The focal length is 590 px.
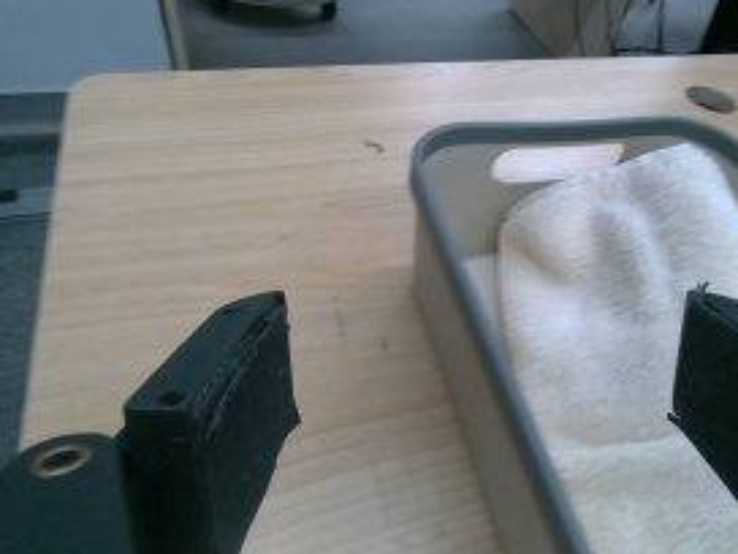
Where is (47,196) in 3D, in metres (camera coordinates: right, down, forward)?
(-0.663, -0.164, 1.290)

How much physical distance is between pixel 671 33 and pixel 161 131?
1812 millimetres

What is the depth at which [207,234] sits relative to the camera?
0.365 meters

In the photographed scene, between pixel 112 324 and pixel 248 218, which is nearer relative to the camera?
pixel 112 324

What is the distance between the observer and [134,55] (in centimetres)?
142.0

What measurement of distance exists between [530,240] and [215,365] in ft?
0.830

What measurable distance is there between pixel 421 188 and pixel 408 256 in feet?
0.335

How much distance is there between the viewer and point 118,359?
0.988 ft

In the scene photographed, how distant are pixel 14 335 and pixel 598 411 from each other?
1067 mm

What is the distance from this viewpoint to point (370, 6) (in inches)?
82.91

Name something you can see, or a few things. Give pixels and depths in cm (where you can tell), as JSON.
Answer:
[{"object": "folded white towel", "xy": [636, 283], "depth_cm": 24.5}, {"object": "grey-rimmed bin", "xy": [446, 175]}]

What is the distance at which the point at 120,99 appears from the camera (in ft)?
1.512

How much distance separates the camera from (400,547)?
243 millimetres

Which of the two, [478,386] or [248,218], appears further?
[248,218]

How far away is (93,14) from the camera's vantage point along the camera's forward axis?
1.341m

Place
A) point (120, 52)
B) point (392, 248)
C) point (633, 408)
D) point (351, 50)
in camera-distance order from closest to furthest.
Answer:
point (633, 408), point (392, 248), point (120, 52), point (351, 50)

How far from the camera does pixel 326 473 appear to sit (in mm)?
264

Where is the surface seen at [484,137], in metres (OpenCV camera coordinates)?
(0.061, -0.073, 0.305)
